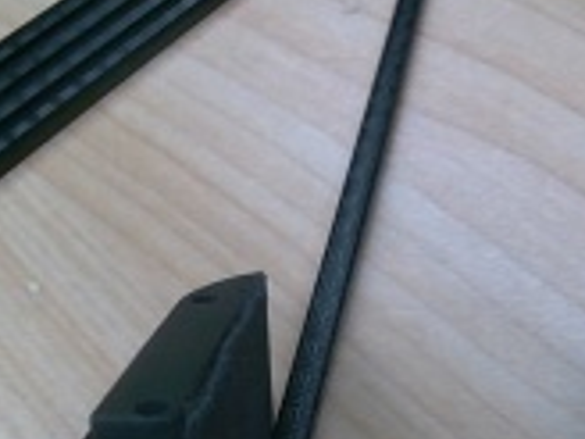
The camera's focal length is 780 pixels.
the rod at <369, 180> camera range: 12.6 centimeters.
the spot at <140, 130> depth from viewpoint: 13.9 centimeters.
farther from lens, the spot at <219, 319> or the spot at <55, 205>: The spot at <55, 205>.
nearer item, the spot at <183, 330> vs the spot at <479, 19>: The spot at <183, 330>.
spatial distance the spot at <140, 130> to the rod at <369, 180>: 4.1 centimeters.
distant one of the spot at <233, 198>, the spot at <119, 1>: The spot at <119, 1>.
